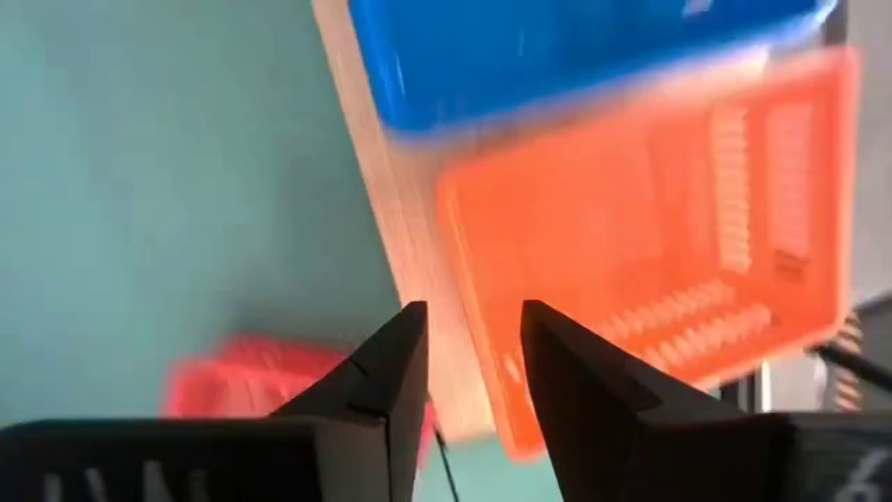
### Relative to where the hand is now, is the orange basket at pixel 669,209 left or right?
right

### tcp to the orange basket at pixel 669,209 along the approach axis, how far
13.4 cm

